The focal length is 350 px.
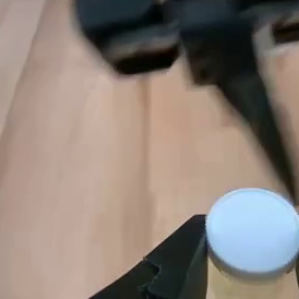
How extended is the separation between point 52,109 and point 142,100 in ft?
0.295

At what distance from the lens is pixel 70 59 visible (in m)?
0.436

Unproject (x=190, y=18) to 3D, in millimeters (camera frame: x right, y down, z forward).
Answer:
(16, -50, 137)

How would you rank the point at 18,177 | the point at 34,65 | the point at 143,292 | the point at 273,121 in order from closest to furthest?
the point at 143,292 < the point at 273,121 < the point at 18,177 < the point at 34,65

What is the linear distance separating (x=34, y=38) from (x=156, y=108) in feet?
0.666

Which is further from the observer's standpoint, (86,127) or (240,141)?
(86,127)

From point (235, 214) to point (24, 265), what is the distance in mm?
226

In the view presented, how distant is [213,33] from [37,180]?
23.9 centimetres

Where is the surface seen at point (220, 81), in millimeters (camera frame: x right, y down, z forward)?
(29, -28, 143)

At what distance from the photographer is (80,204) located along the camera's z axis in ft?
1.005

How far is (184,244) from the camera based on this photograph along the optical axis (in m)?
0.081

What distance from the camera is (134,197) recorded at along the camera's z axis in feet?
0.987

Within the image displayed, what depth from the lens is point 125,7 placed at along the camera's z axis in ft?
0.459

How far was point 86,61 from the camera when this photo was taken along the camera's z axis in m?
0.429

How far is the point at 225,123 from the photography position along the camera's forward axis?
0.336 m

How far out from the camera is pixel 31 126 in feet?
1.230
